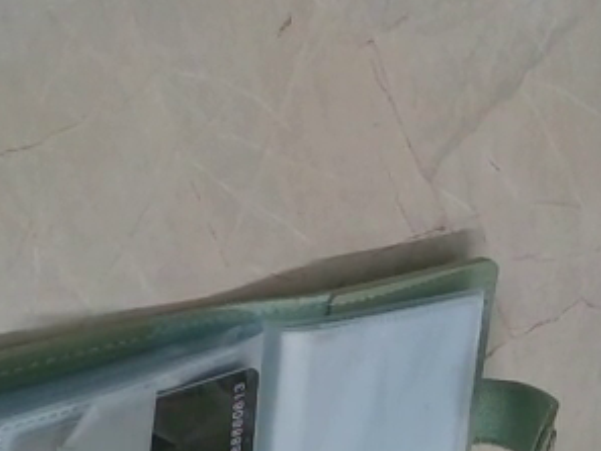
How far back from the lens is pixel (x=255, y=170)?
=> approximately 16.8 centimeters
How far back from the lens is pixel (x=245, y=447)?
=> approximately 17.2 centimeters
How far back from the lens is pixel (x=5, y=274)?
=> approximately 14.0 centimeters
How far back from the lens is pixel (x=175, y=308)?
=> approximately 16.6 centimeters
